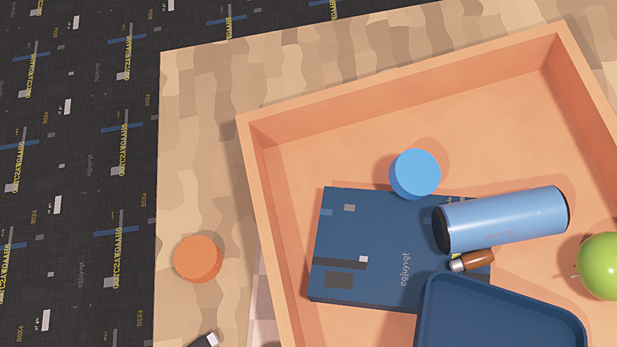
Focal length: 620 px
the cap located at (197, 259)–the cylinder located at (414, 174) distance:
0.270 meters
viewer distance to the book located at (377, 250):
0.691 meters
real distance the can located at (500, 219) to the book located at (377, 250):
0.136 meters
